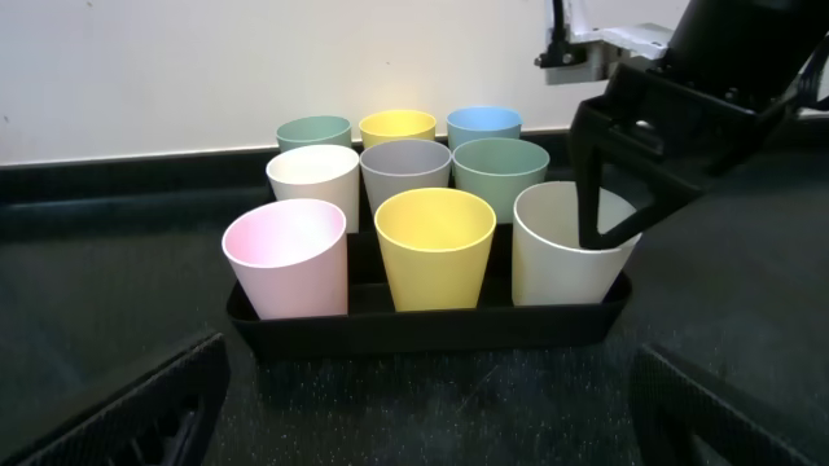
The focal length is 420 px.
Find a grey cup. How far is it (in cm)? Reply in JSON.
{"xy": [404, 163], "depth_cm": 37.6}
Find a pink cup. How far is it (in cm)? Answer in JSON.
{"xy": [283, 241], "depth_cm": 29.2}
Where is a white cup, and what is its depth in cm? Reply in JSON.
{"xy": [565, 273], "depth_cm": 24.6}
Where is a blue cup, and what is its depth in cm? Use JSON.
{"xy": [496, 117], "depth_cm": 43.6}
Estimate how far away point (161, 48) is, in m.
0.443
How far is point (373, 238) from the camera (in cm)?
33.0
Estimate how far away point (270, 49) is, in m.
0.445
